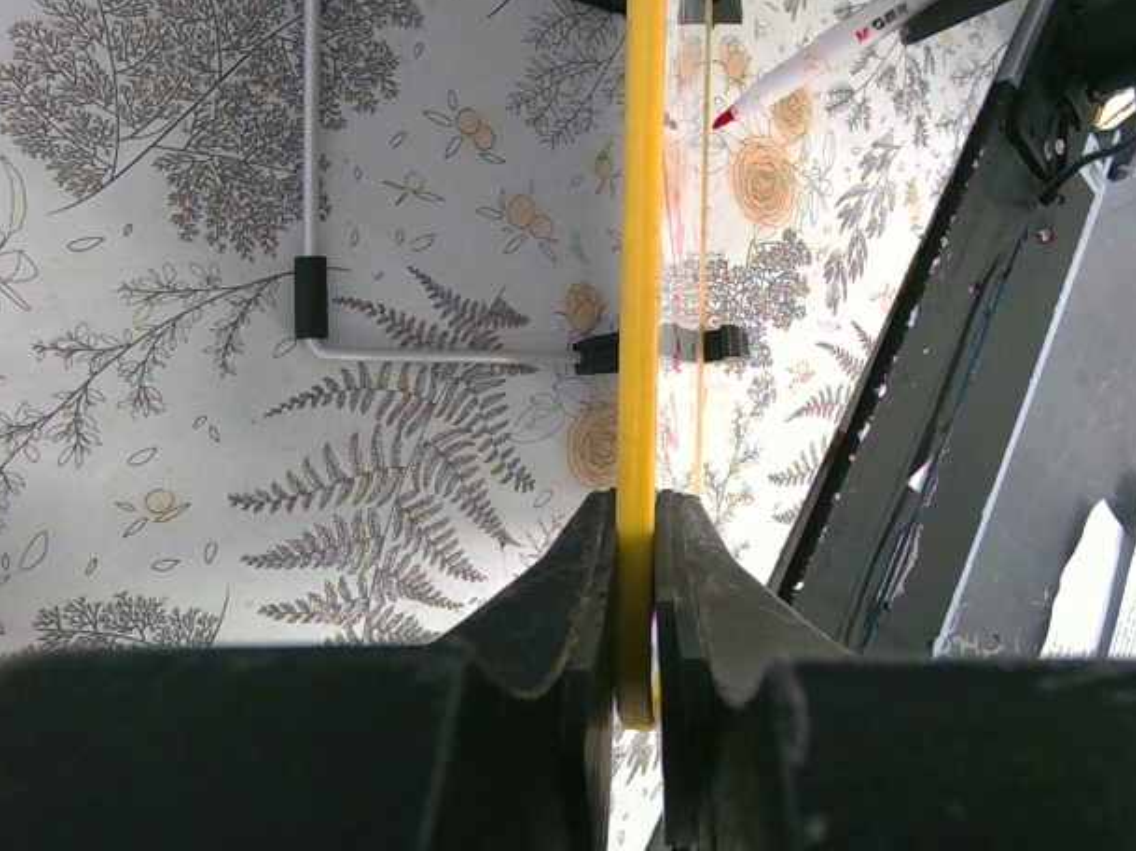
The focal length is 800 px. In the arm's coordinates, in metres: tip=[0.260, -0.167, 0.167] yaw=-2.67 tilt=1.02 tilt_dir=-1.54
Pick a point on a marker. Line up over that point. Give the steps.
Marker: pixel (903, 0)
Spot straight below the gripper: (391, 467)
Offset right in the picture: about 0.099 m
Offset up in the picture: about 0.134 m
Picture right, in the arm's axes = (cos(yaw), sin(yaw)) = (cos(-2.67), sin(-2.67)) = (-0.891, -0.454)
Picture up, in the arm's axes = (-sin(yaw), cos(yaw)) = (0.454, -0.891)
Move = offset right * picture right + offset up * picture up = 0.099 * (-0.891, -0.454) + 0.134 * (0.454, -0.891) = (-0.027, -0.164) m
Target = tip + move = (0.260, -0.167) + (-0.027, -0.164) = (0.233, -0.331) m
Distance to move = sqrt((-0.027)^2 + (-0.164)^2) = 0.166 m
Lined up before moving (within 0.02 m)? 0.166 >= 0.02, so no
